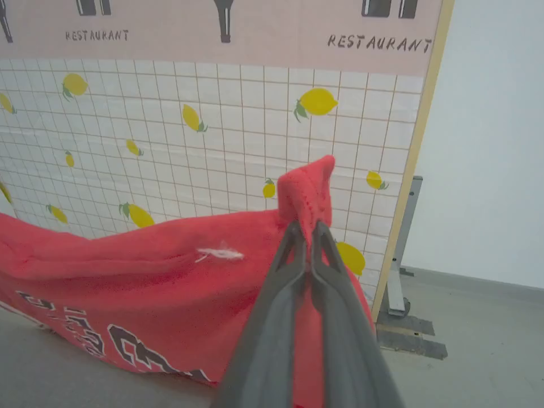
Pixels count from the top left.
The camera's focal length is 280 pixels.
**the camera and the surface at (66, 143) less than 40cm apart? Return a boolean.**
false

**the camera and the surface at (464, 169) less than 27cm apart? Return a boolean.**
false

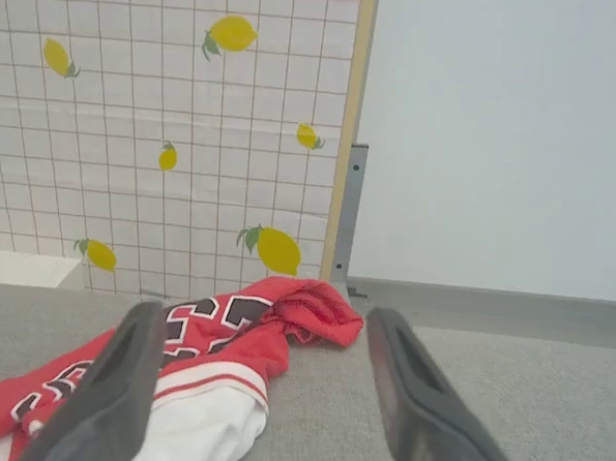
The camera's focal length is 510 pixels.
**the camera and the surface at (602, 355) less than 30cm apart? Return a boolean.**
false

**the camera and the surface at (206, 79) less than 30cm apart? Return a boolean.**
false

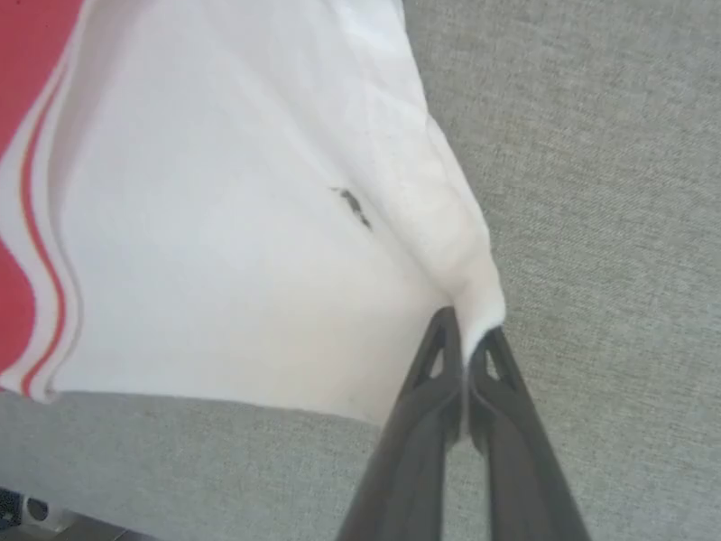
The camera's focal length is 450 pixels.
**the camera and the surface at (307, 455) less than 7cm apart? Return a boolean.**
false

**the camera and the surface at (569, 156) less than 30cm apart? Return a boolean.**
true

